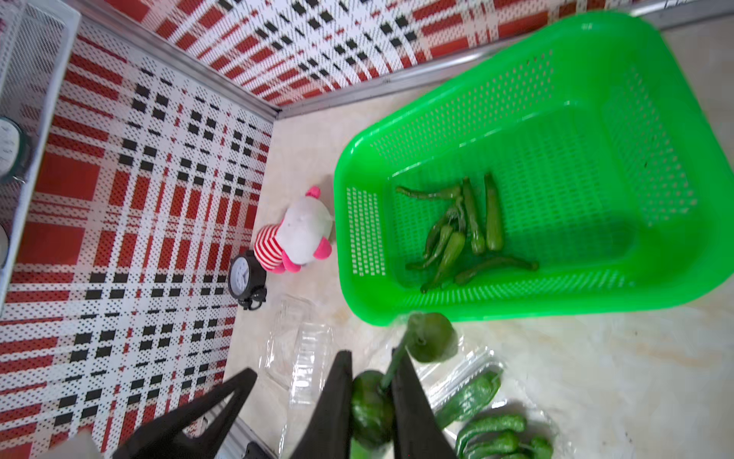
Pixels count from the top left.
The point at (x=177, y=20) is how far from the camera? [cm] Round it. ~49 centimeters
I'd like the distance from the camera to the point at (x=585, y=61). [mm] ~278 millimeters
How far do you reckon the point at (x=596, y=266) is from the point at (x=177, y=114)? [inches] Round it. ~32 inches
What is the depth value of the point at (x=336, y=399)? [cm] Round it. ~7 centimeters
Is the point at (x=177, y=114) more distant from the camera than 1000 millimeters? No
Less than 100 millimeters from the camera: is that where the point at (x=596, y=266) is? No
